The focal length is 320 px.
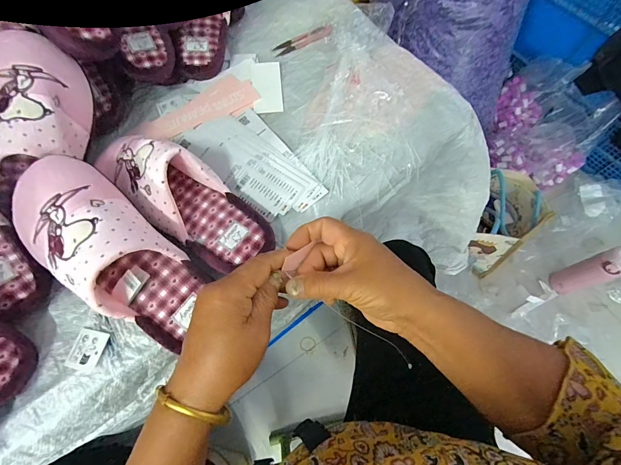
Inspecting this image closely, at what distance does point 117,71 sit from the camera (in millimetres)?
440

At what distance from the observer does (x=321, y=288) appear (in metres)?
0.279

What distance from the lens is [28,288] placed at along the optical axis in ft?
1.179

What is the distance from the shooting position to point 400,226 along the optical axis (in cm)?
65.9

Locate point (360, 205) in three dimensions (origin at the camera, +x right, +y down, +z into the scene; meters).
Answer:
(0.065, -0.035, 0.422)

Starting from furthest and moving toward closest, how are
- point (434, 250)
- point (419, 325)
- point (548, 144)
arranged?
1. point (548, 144)
2. point (434, 250)
3. point (419, 325)

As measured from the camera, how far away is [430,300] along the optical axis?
0.264 m

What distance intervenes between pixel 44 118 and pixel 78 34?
0.371ft

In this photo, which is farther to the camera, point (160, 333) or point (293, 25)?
point (293, 25)

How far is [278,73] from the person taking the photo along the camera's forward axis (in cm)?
50.4

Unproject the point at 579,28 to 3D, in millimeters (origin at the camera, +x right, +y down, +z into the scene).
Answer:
(664, -506, 800)

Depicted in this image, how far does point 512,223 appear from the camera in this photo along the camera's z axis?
32.76 inches

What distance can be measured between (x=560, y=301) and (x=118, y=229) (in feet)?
3.421

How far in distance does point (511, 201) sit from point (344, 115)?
609mm

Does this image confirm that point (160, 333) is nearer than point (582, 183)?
Yes

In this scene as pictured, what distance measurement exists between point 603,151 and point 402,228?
0.731 m

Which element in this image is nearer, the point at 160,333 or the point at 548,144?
the point at 160,333

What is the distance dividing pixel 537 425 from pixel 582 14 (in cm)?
98.7

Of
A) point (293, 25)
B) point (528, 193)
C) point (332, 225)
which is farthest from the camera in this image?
point (528, 193)

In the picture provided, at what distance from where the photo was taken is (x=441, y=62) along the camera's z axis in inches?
33.07

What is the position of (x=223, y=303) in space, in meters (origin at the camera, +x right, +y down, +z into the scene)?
(-0.067, 0.054, 0.248)

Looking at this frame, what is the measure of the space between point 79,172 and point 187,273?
14.9 centimetres

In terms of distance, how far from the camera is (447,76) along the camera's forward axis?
854 mm
